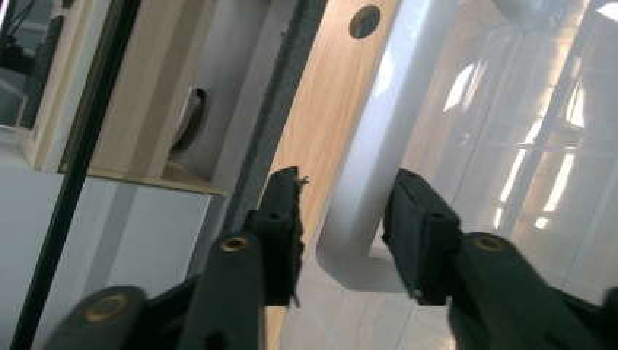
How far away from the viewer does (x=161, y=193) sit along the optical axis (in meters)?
1.33

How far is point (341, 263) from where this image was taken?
0.10 meters

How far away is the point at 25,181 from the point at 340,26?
1.15 metres

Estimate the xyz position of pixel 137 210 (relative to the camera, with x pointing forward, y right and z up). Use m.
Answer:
(1.287, -0.702, -0.150)

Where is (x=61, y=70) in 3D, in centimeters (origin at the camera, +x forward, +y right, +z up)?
(104.1, -82.2, 34.3)

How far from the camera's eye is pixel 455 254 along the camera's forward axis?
0.234ft

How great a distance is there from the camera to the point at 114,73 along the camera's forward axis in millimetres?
836

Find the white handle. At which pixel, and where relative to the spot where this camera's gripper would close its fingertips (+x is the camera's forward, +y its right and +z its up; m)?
(365, 161), offset (-0.021, 0.007, 0.011)

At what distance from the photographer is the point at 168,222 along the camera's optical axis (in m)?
1.39

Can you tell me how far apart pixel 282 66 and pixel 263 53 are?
0.590ft

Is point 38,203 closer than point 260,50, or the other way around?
point 38,203

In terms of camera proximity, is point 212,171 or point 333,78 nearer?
point 333,78

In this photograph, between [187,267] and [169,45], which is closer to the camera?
[169,45]

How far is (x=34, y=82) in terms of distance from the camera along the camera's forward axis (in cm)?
124.0

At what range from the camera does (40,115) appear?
1117mm

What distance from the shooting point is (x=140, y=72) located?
3.871 feet

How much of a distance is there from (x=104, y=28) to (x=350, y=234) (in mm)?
1276

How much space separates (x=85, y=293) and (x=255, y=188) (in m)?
0.78
